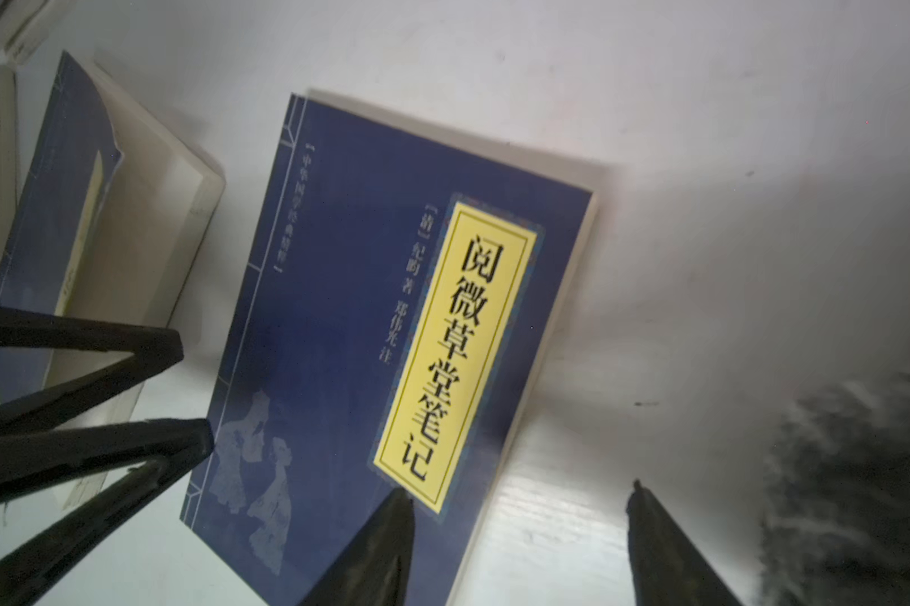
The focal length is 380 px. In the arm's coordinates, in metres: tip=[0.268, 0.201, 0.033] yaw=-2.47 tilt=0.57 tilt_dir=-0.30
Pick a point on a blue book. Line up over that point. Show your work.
Blue book: at (414, 251)
Spot straight below the gripper: (542, 461)
Gap right in the image ≈ -0.046 m
Gap up in the image ≈ 0.065 m
Image right, in the arm's axes = (cos(yaw), sin(yaw)) = (cos(-2.47), sin(-2.47)) = (-0.783, -0.622)
Image up, in the arm's axes = (-sin(yaw), cos(yaw)) = (0.622, -0.783)
Move = gap right * image right + gap up * image up = -0.046 * (-0.783, -0.622) + 0.065 * (0.622, -0.783) = (0.076, -0.022) m
New position = tip + move = (0.268, 0.201) + (0.076, -0.022) = (0.344, 0.179) m
Distance to move = sqrt(0.076^2 + (-0.022)^2) = 0.079 m
Lined up already (within 0.02 m)? 0.079 >= 0.02, so no
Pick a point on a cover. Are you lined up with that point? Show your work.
Cover: at (78, 155)
Spot straight below the gripper: (542, 461)
Gap right in the image ≈ -0.222 m
Gap up in the image ≈ 0.110 m
Image right, in the arm's axes = (cos(yaw), sin(yaw)) = (cos(-2.47), sin(-2.47)) = (-0.783, -0.622)
Image up, in the arm's axes = (-sin(yaw), cos(yaw)) = (0.622, -0.783)
Move = gap right * image right + gap up * image up = -0.222 * (-0.783, -0.622) + 0.110 * (0.622, -0.783) = (0.242, 0.052) m
New position = tip + move = (0.268, 0.201) + (0.242, 0.052) = (0.510, 0.253) m
Distance to move = sqrt(0.242^2 + 0.052^2) = 0.248 m
Lined up (within 0.02 m)? 0.248 >= 0.02, so no
